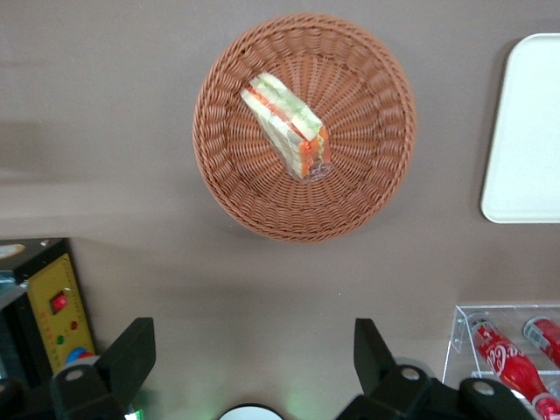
Operator: Give an estimate of the distance between the cream tray at (529, 131) and the reddish-brown wicker basket at (367, 166).
A: 240 mm B: 39 mm C: 131 mm D: 71 mm
Robot: A
Operator: Give an estimate of the distance between the sandwich at (286, 135) and the surface at (301, 206).
A: 158 mm B: 238 mm
Robot: A
Operator: Give an estimate of the distance between the surface at (135, 311) and the surface at (220, 388).
A: 135 mm B: 221 mm
Robot: B
Operator: Give an estimate of the distance between the surface at (250, 94) and the surface at (159, 199).
A: 219 mm B: 149 mm
Robot: A
Operator: Give an estimate of the distance between the surface at (269, 200) and the surface at (141, 227).
A: 214 mm B: 118 mm
Robot: A
Operator: Hey, which is nearer the camera, the sandwich at (286, 135) or the reddish-brown wicker basket at (367, 166)?
A: the reddish-brown wicker basket B: the sandwich
Robot: B
Operator: how much farther is the surface at (220, 388) compared to the surface at (301, 206)
A: 131 mm B: 74 mm C: 232 mm
Robot: A
Operator: From the camera's point of view, is the cream tray at (529, 131) more than 380 mm away?
A: No B: Yes
Robot: B
